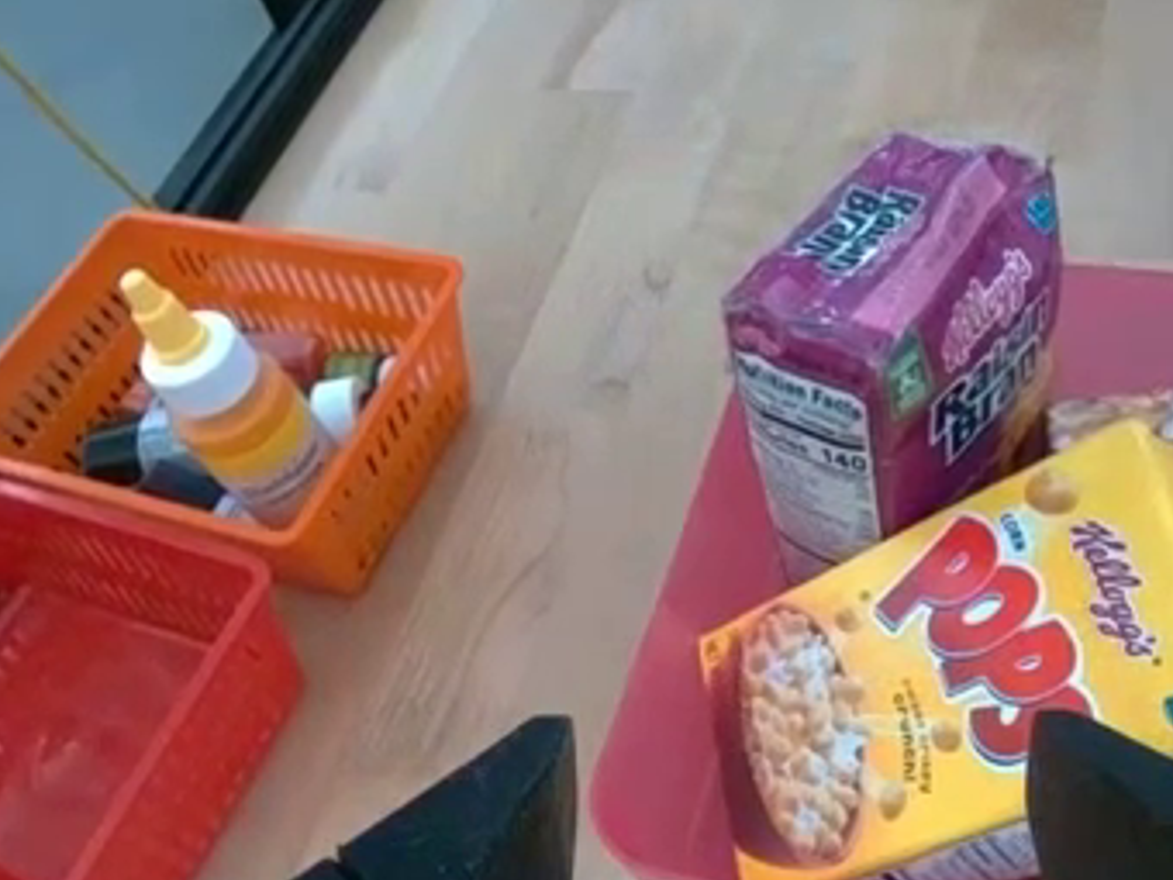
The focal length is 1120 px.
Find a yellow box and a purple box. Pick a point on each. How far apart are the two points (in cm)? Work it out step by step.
Yellow box: pixel (1071, 595), depth ≈ 23.2 cm
Purple box: pixel (895, 315), depth ≈ 22.5 cm
Gap in the image plane ≈ 6.8 cm
Depth gap = 23.2 - 22.5 = 0.7 cm
Straight-line distance = √(gap in the image plane² + depth gap²) = √(6.8² + 0.7²) = 6.8 cm
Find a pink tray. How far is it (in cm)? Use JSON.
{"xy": [1154, 326], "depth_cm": 30.6}
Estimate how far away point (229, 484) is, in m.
0.322
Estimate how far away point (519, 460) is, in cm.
38.4
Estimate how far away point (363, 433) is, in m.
0.333
